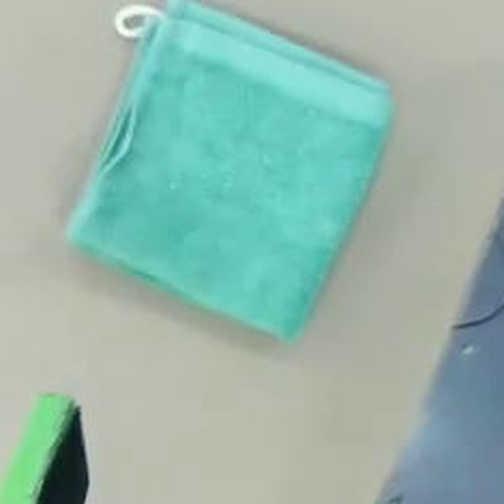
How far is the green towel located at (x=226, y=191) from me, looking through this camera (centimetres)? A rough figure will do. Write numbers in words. Forty-nine centimetres
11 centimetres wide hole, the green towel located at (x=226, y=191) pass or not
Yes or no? No
